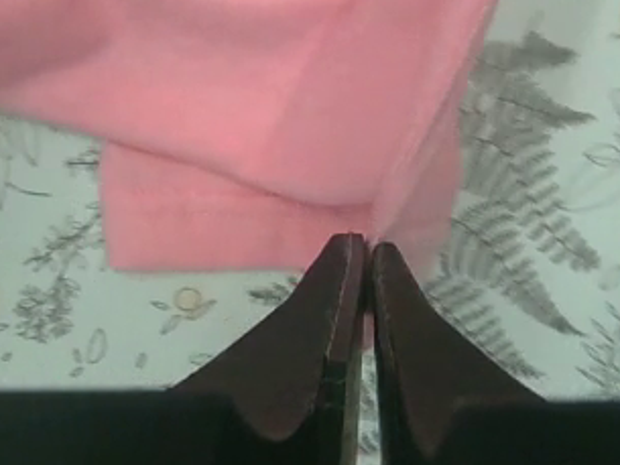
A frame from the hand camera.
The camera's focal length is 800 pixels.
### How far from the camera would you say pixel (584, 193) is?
233 mm

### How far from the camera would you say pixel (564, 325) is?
243 mm

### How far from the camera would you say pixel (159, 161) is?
234 mm

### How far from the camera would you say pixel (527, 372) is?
247 mm

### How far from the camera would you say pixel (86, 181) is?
240 mm

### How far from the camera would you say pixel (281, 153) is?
225 mm

